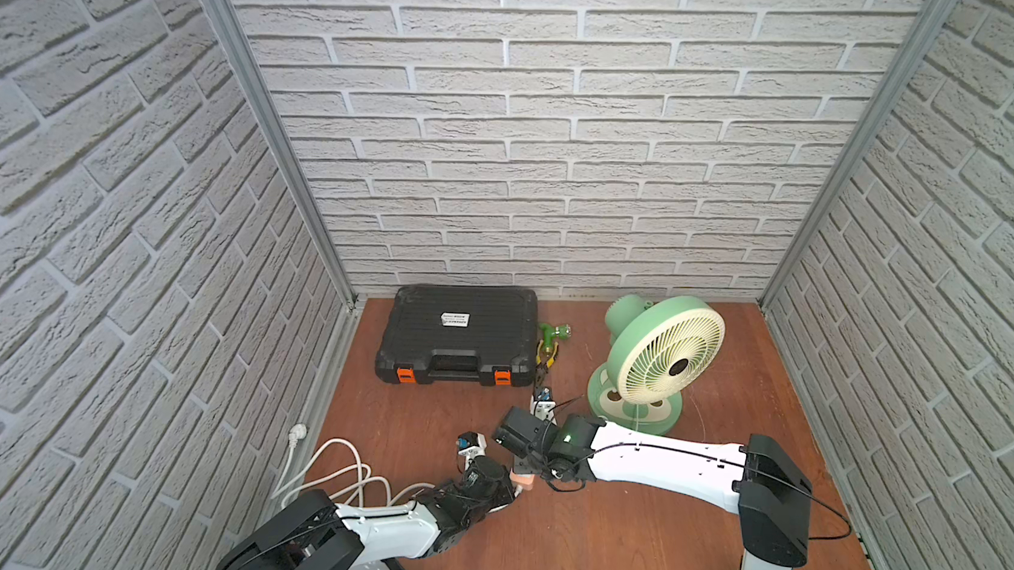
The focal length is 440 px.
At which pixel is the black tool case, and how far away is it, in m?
(467, 334), 1.059 m
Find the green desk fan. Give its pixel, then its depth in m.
(656, 353), 0.769 m
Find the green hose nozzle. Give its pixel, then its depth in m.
(562, 332), 1.117 m
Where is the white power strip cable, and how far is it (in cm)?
(296, 433), 98.7 cm
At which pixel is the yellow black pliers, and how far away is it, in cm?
(542, 366), 107.1 cm
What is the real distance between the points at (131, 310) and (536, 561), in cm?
73.6
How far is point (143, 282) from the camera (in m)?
0.60
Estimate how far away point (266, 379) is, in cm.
89.0
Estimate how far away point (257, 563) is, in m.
0.44
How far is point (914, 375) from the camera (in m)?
0.78
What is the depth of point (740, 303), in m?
1.24
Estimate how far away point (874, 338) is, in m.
0.87
